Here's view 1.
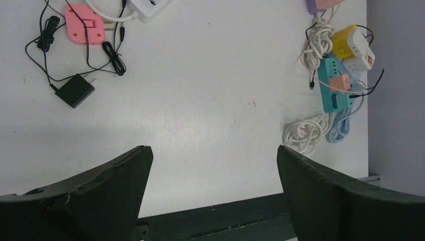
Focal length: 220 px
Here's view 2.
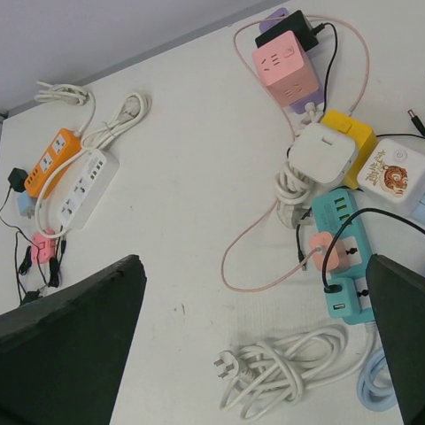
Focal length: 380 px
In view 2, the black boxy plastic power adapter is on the right.
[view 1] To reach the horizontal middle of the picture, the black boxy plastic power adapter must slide right.
